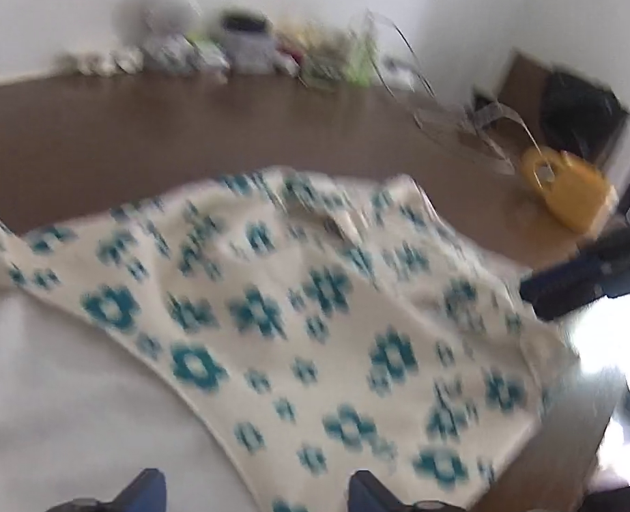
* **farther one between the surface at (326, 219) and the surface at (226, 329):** the surface at (326, 219)
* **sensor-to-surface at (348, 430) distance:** 25.7 cm
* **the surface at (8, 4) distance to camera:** 54.7 cm
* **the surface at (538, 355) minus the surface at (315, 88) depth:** -49.7 cm
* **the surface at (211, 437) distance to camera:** 23.0 cm
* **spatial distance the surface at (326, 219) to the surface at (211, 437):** 22.8 cm
